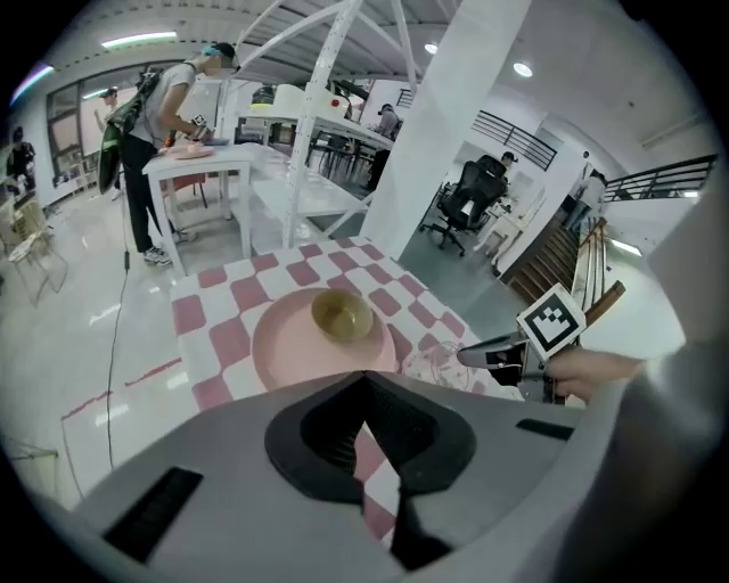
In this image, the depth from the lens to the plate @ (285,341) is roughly 28.4 cm.
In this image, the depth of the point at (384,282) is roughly 50.2 cm.
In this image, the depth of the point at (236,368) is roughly 22.5 cm.
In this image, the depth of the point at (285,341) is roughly 28.4 cm.
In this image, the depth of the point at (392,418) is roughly 7.1 cm.
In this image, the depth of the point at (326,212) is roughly 82.5 cm.
